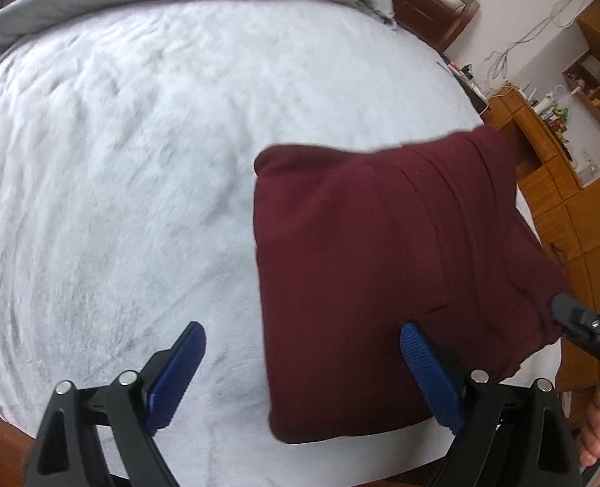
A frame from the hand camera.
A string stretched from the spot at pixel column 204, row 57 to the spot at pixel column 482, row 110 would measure 2138 millimeters.
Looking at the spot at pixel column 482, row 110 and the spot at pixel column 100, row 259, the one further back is the spot at pixel column 482, row 110.
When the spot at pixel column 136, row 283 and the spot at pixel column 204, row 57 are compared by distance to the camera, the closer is the spot at pixel column 136, row 283.
